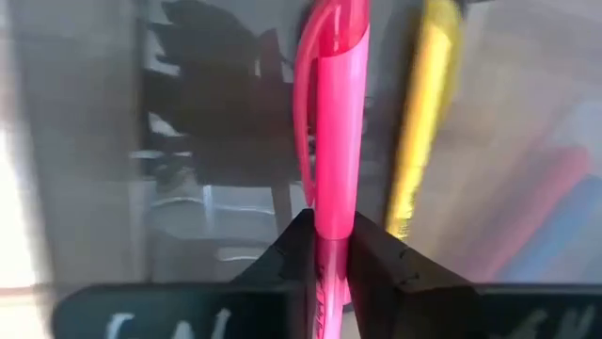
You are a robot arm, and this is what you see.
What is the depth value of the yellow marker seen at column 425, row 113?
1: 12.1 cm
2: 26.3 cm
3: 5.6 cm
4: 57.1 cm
1: 12.1 cm
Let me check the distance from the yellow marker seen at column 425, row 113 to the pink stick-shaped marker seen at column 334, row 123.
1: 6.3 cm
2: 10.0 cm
1: 6.3 cm
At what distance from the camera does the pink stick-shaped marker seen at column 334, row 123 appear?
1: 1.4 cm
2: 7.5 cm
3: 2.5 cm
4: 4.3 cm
2: 7.5 cm
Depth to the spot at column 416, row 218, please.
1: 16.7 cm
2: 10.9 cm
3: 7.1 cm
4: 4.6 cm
1: 16.7 cm
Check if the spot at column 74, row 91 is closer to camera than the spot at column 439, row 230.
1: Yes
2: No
1: Yes
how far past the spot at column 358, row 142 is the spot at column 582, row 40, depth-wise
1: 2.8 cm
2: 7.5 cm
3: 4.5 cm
2: 7.5 cm
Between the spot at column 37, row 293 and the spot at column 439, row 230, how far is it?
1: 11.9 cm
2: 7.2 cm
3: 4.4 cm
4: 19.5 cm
4: 19.5 cm
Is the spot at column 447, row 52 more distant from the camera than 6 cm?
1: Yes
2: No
1: Yes
